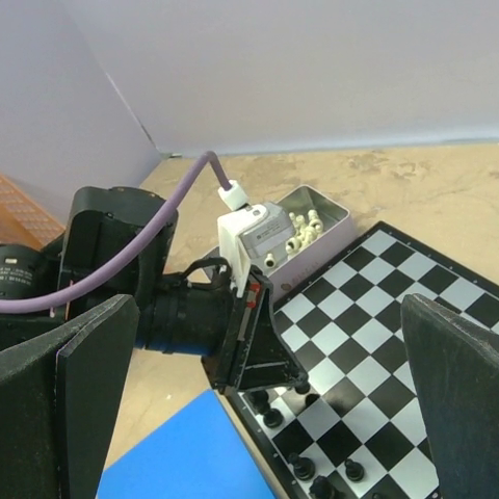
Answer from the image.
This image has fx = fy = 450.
[request] How far must you still advance to be level with the black pawn located at column 301, row 463?
[reply] 2.2cm
[request] lateral delta fingertips to the black pawn located at column 301, row 463
[reply] right 2.7cm
